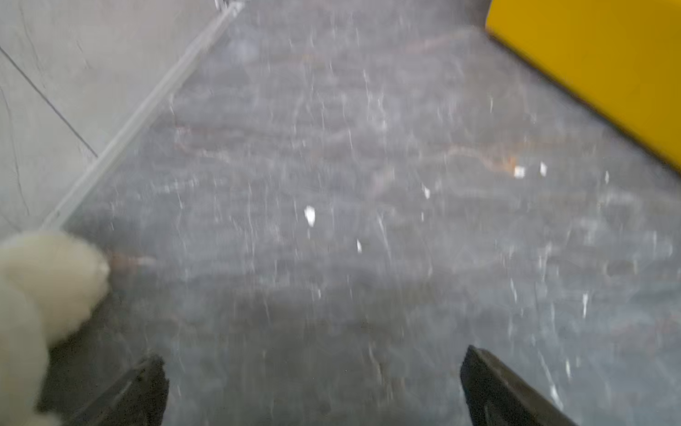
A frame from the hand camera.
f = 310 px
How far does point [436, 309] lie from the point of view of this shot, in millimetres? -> 154 millimeters
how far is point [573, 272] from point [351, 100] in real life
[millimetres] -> 167 millimeters
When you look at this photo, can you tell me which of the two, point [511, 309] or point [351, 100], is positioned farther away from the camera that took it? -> point [351, 100]
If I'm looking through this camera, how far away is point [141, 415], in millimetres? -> 81 millimeters
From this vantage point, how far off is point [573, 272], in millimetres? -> 163 millimeters
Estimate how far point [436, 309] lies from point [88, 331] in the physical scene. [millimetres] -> 175 millimeters
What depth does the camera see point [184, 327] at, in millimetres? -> 150 millimeters
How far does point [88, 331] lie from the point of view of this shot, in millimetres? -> 149 millimeters
